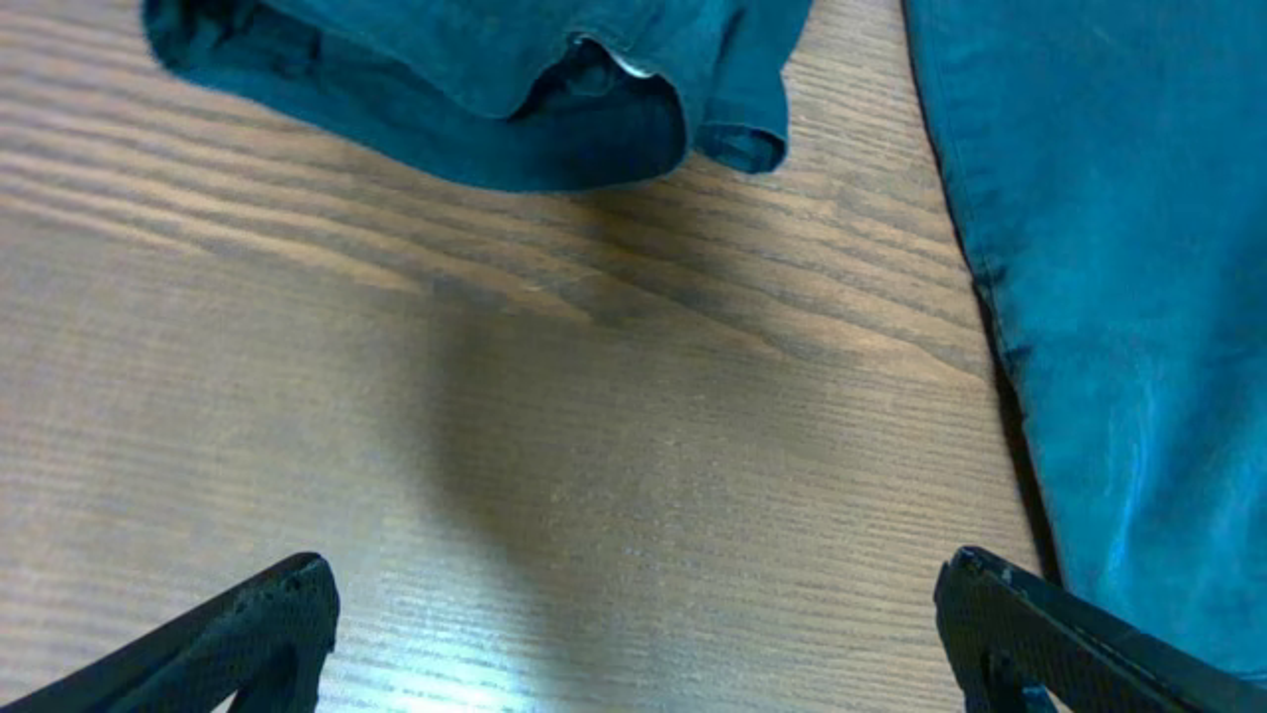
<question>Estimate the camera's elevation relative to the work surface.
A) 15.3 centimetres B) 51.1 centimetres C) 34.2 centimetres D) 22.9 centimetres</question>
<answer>D)</answer>
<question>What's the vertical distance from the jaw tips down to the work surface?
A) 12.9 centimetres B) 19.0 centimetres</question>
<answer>A)</answer>
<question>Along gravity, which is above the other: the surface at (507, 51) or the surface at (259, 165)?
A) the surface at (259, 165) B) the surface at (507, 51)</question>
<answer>B)</answer>
